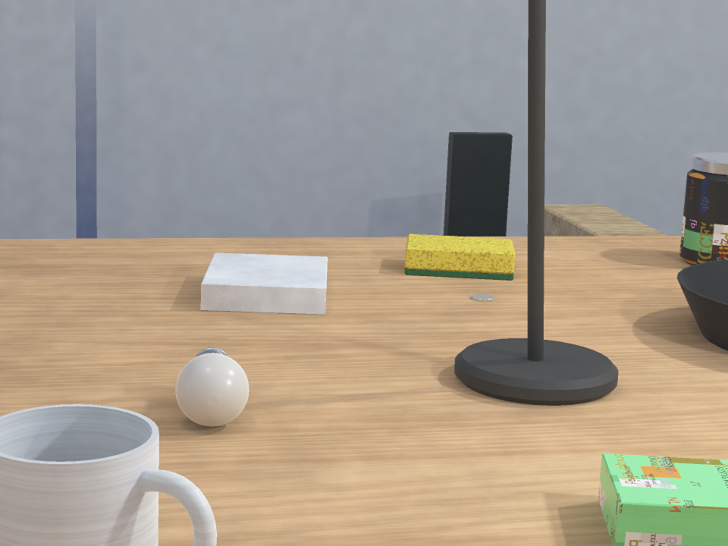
Q1. dist the point at (679, 175) to the sponge located at (459, 257), in feet? Digits only.
A1. 10.4

Q2. Please report the distance between the lens and the coin located at (482, 297). [feet] Digits only.
A2. 4.1

Q3. Taking the bulb located at (211, 388) as the reference, how far behind it is the box located at (265, 283) in depth, in feet? Digits only.
A3. 1.0

Q4. What's the depth to the sponge located at (459, 257), in feet? Digits only.
A4. 4.3

